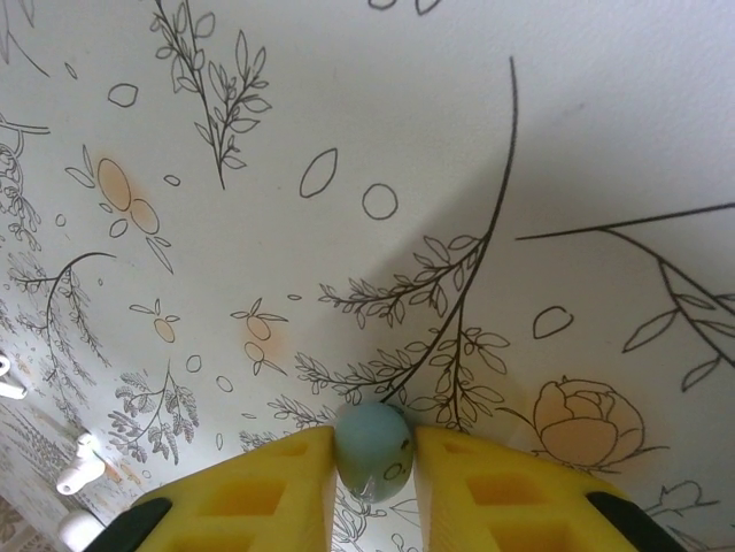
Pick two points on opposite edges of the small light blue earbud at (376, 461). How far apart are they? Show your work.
Physical span ≈ 2.0 cm
Endpoints: (370, 401), (380, 501)
Apparent span = √((380 - 370)² + (501 - 401)²) = 100 px
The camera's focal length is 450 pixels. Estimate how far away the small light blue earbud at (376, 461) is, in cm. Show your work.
Depth = focal length × physical span / apparent span = 450 × 2.0 / 100 = 9.0 cm
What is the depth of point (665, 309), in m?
0.055
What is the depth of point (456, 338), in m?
0.074
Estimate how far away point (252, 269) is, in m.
0.091
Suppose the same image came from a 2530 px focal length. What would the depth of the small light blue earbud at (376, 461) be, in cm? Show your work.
Depth = focal length × physical span / apparent span = 2530 × 2.0 / 100 = 50.6 cm
